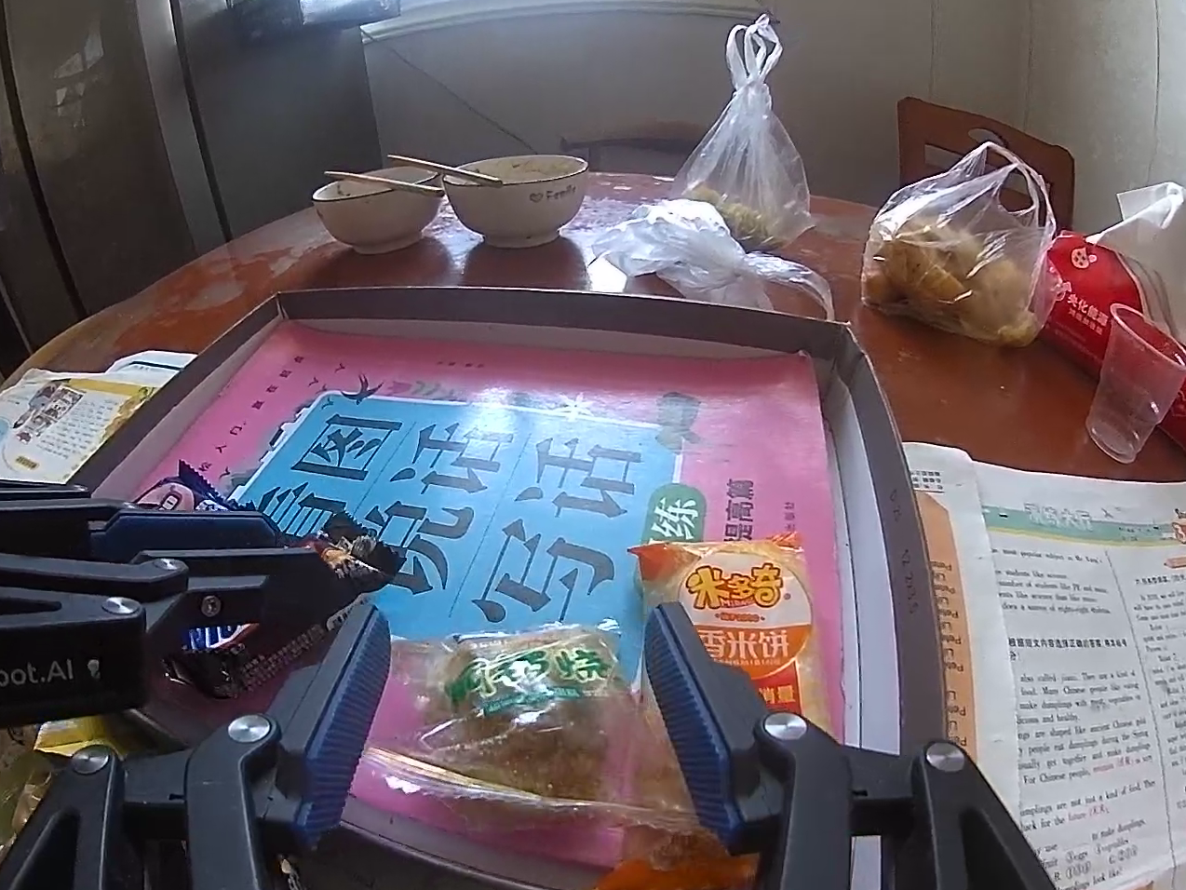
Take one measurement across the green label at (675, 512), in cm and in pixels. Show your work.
Physical size: about 2.0 cm
Edge pixels: (647, 512), (706, 512)
Size in pixels = 706 - 647 = 59 px
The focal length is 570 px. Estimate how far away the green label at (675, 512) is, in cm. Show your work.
Depth = focal length * physical size / size in pixels = 570 * 2.0 / 59 = 19.3 cm
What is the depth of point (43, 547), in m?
0.115
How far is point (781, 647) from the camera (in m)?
0.119
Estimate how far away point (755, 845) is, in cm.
6.0
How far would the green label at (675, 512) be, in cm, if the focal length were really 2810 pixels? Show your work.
Depth = focal length * physical size / size in pixels = 2810 * 2.0 / 59 = 95.3 cm
